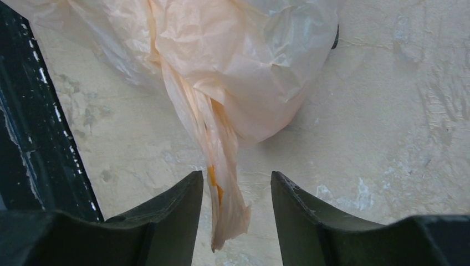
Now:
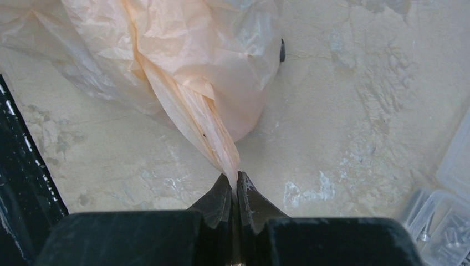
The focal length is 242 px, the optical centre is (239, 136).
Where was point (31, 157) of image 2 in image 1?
[60, 127]
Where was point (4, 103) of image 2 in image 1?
[37, 71]
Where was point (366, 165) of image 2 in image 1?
[416, 178]
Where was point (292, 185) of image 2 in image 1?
[325, 190]
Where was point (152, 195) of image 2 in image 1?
[173, 180]
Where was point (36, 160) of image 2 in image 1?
[64, 131]
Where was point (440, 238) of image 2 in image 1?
out of view
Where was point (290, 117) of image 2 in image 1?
[332, 114]
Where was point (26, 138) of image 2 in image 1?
[56, 107]
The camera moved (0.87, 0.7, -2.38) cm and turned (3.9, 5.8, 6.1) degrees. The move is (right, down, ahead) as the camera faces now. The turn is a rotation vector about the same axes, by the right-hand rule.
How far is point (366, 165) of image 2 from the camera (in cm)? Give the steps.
Same point in image 1: (416, 178)
Lens distortion: small
Corrected for the turn = (416, 178) rotated by (-3.9, -5.8, -6.1) degrees = (387, 175)
Parallax in x = 387 - 366 = 21 px
Pixels from centre = 387 - 239 = 148 px
Depth = (focal length * move right - pixels from centre * move ahead) / parallax = (242 * 0.87 - 148 * (-2.38)) / 21 = (210.54 - (-352.24)) / 21 = 562.78 / 21 = 26.8 cm
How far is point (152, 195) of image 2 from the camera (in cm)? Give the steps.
Same point in image 1: (173, 180)
Lens distortion: small
Corrected for the turn = (173, 180) rotated by (-3.9, -5.8, -6.1) degrees = (151, 207)
Parallax in y = 207 - 195 = 12 px
Pixels from centre = 207 - 136 = 71 px
Depth = (focal length * move down - pixels from centre * move ahead) / parallax = (242 * 0.7 - 71 * (-2.38)) / 12 = (169.4 - (-168.98)) / 12 = 338.38 / 12 = 28.2 cm
